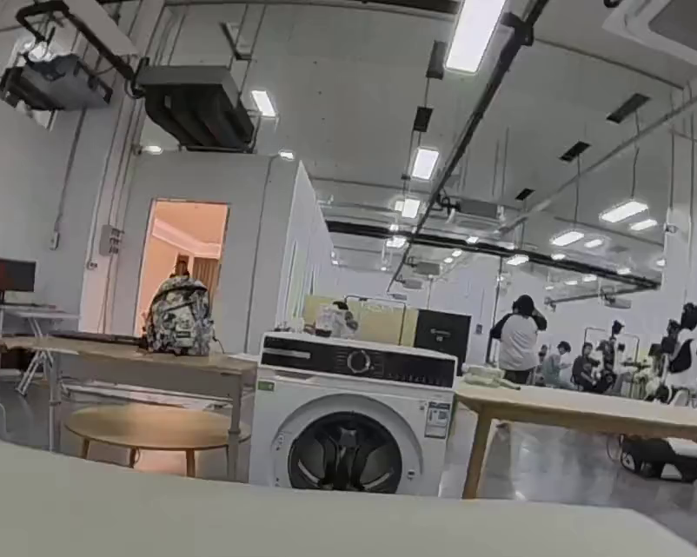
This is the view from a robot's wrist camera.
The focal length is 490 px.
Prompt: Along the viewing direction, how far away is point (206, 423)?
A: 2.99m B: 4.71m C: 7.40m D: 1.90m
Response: D: 1.90m

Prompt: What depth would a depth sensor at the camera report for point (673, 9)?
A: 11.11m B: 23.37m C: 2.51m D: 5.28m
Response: C: 2.51m

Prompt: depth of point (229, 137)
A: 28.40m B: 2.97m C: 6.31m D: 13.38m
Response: C: 6.31m

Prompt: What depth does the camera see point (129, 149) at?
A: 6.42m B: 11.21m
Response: A: 6.42m

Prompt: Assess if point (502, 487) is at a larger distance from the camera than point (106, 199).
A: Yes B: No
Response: B: No

